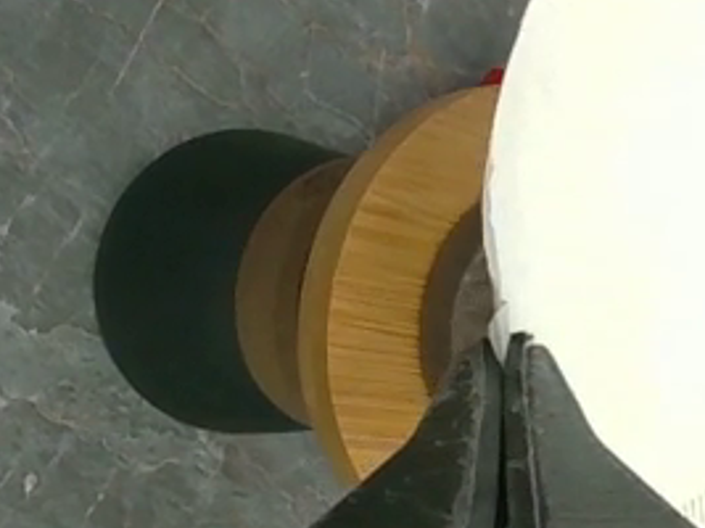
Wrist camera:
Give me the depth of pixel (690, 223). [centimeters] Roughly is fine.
18
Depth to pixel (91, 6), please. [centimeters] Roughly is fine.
33
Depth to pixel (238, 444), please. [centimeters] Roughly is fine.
36
